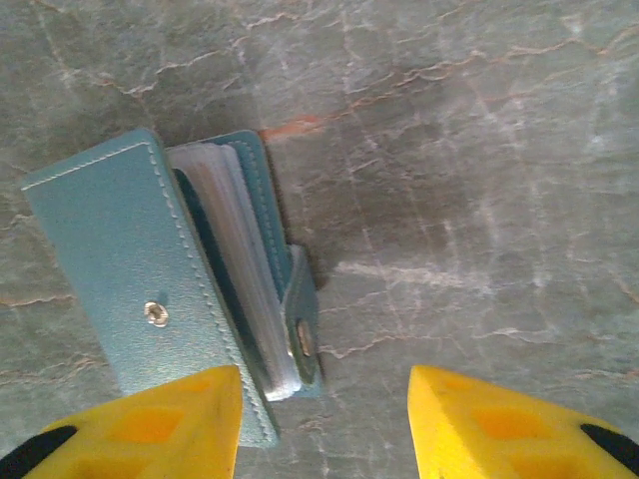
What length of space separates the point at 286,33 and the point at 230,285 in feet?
0.259

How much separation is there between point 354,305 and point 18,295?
0.485 ft

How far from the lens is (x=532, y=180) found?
119 millimetres

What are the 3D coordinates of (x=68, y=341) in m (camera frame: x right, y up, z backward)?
(-0.115, -0.047, -0.174)

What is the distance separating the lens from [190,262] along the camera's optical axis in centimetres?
10.9

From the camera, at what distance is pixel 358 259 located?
137mm

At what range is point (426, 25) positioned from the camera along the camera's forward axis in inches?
4.34

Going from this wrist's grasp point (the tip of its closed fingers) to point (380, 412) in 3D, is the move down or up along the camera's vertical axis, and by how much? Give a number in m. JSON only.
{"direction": "down", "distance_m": 0.036}

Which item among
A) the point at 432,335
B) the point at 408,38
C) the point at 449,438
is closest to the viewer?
the point at 449,438

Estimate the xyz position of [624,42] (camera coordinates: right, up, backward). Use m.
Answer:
(0.081, 0.052, -0.104)

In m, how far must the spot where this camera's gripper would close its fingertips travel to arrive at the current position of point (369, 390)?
0.069

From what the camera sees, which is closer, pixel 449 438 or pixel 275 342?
pixel 449 438

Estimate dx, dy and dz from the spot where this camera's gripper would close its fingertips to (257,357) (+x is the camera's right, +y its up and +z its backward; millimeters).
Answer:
(-22, -4, -34)

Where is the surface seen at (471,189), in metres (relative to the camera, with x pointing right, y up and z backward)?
(0.047, 0.015, -0.123)

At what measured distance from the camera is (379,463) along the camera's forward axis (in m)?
0.166

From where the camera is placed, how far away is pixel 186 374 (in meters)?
0.124

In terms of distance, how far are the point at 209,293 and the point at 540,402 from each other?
8.4cm

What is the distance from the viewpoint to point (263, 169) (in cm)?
12.7

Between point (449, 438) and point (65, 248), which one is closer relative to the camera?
point (449, 438)

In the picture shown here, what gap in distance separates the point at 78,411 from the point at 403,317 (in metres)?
0.165

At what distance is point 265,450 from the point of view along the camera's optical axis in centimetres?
17.5

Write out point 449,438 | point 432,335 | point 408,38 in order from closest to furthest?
point 449,438 < point 408,38 < point 432,335

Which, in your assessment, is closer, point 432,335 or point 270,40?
point 270,40

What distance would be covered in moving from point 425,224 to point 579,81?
2.31 inches

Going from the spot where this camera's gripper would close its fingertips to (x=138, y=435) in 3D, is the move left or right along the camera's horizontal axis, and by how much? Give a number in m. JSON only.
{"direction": "left", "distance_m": 0.035}

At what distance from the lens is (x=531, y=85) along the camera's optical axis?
0.111m

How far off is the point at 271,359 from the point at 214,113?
0.084 metres
